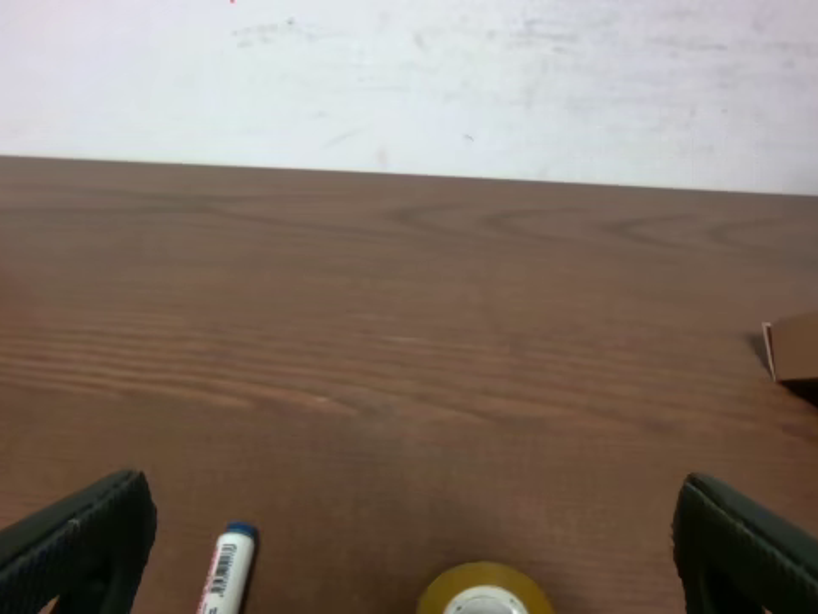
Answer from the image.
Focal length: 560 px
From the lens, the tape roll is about 21.4 cm away.
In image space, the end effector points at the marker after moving down.
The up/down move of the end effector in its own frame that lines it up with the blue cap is 11.8 cm down.
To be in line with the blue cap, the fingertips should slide 7.3 cm left.
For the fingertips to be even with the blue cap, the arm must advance 10.2 cm.
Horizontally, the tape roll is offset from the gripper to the right.
